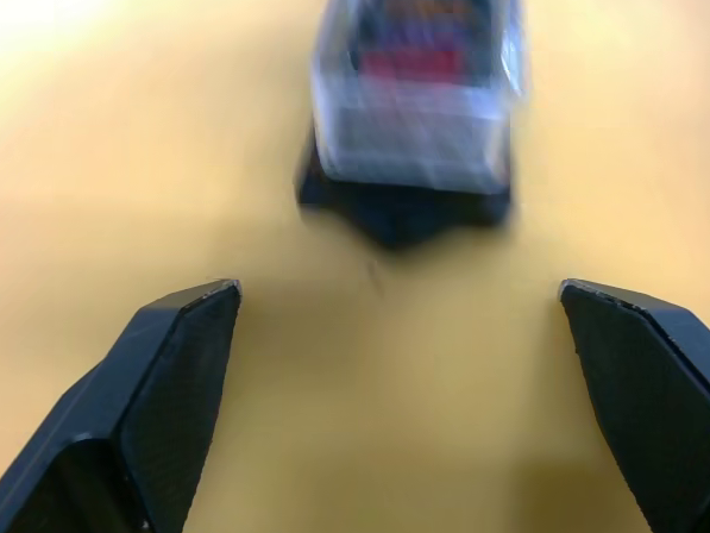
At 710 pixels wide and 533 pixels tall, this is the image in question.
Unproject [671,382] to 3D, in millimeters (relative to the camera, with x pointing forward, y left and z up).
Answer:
(66, -45, -16)

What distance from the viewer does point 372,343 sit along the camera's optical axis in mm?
96

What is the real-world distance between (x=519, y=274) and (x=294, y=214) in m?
0.053

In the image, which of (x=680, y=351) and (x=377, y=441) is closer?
(x=680, y=351)

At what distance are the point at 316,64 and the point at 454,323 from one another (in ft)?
0.192

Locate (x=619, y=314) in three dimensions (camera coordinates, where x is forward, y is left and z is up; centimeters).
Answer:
(7.8, -4.4, -0.8)

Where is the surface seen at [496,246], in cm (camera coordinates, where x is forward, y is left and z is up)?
(10.6, -3.2, 0.4)

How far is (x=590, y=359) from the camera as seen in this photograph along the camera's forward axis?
86 mm

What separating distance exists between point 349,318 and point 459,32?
63 millimetres

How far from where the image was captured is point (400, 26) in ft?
0.312

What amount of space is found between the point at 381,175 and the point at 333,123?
0.57 inches

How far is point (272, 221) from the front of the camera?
0.110 m

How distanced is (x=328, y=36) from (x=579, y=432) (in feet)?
0.301

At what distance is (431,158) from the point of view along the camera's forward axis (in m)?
0.092

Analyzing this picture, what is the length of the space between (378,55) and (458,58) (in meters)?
0.015

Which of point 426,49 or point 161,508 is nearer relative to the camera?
point 161,508

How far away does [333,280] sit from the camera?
0.338ft

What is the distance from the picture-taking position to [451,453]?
8.6 centimetres

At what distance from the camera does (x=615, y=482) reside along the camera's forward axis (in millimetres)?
84

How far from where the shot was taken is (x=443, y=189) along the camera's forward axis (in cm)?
9.7
